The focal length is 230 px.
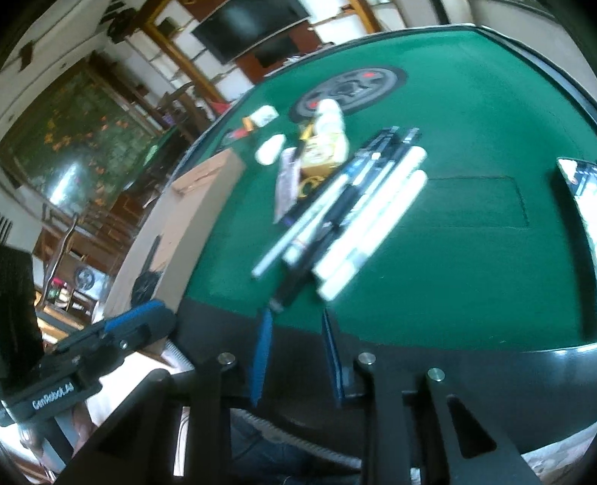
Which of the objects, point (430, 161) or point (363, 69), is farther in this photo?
point (363, 69)

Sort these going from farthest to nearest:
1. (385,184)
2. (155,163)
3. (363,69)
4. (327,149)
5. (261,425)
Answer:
(155,163)
(363,69)
(327,149)
(385,184)
(261,425)

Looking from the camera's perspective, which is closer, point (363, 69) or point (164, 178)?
point (363, 69)

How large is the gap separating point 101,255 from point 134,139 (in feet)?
5.664

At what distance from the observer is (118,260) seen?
1.815 metres

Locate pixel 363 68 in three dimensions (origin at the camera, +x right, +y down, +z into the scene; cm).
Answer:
(12.7, -34.2, 35.2)

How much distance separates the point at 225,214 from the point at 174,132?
1.840 metres

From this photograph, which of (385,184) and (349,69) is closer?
(385,184)

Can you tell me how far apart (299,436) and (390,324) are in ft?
0.292

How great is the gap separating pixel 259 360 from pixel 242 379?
0.012m

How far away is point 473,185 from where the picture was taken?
137mm

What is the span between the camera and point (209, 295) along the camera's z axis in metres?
0.218

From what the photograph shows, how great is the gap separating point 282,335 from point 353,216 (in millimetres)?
98

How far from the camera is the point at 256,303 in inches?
7.18

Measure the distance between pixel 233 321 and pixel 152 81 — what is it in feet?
12.255

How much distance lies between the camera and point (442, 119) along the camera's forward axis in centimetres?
18.7

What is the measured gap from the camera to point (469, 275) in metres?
0.111

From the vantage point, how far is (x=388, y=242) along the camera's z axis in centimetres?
15.3

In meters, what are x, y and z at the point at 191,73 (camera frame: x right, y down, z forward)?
(-1.318, -2.134, 2.126)

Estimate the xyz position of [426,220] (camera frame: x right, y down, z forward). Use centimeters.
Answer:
(8.9, -1.6, 14.6)

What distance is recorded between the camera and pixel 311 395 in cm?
12.0

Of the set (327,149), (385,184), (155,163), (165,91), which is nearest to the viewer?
(385,184)

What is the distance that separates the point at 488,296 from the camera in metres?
0.098
